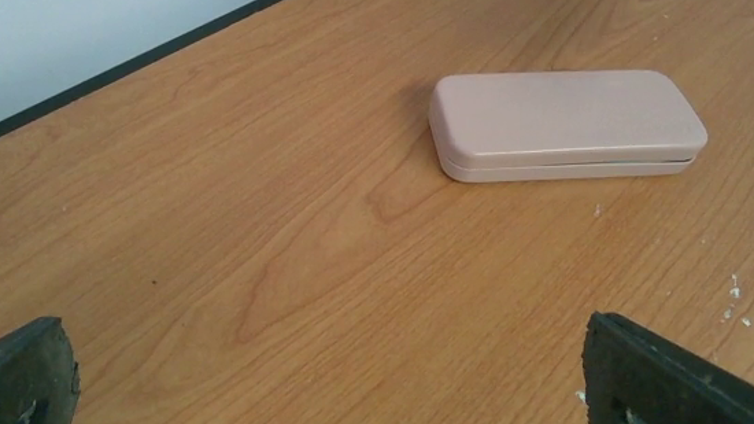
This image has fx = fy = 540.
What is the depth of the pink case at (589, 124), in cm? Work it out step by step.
Real span ≈ 16.7 cm
Edge pixels: (432, 130), (700, 120)
Span in pixels = √((700 - 432)² + (130 - 120)²) = 268 px
Distance from the camera = focal length × real span / span in pixels = 540 × 16.7 / 268 = 33.6 cm
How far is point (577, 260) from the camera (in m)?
0.304
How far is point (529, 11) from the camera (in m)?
0.447
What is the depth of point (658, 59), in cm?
41.3
